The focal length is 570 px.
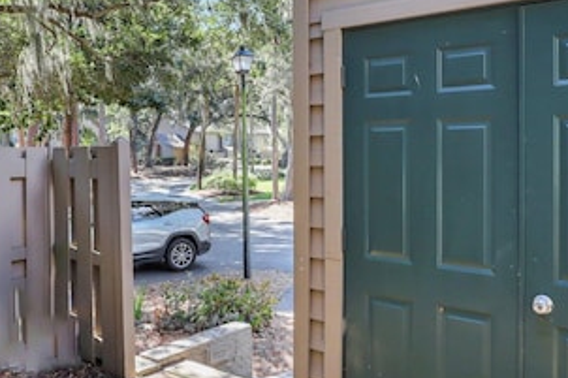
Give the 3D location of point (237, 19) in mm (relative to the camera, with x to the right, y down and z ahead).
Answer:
(-685, -2464, 8096)

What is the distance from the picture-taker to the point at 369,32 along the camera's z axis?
257 centimetres

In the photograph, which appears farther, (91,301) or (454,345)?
(91,301)

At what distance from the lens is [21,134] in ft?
48.1

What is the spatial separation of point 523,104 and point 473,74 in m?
0.23

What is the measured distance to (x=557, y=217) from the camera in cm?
219

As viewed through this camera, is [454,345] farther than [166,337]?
No

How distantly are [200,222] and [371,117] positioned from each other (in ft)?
21.1

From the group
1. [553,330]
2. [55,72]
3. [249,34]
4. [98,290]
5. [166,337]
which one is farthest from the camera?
[249,34]

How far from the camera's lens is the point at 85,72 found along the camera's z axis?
26.7 ft

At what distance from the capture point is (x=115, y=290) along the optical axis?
3.35 metres

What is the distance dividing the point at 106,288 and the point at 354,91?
1.92 m

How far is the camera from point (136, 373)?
347 cm

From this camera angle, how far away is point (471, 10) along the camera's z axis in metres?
2.32

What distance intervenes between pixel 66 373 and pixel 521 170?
285 centimetres

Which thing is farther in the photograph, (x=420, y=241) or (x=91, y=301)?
(x=91, y=301)

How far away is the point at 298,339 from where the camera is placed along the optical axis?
2.87 meters

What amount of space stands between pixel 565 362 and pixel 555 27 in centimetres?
124

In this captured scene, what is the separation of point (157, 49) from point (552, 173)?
285 inches

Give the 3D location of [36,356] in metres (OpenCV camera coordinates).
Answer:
(-1.54, 1.03, 3.51)

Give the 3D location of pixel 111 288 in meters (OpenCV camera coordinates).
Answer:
(-1.03, 0.59, 3.37)

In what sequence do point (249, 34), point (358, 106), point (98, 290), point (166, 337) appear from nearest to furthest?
1. point (358, 106)
2. point (98, 290)
3. point (166, 337)
4. point (249, 34)

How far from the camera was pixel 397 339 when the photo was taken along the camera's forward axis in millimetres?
2574
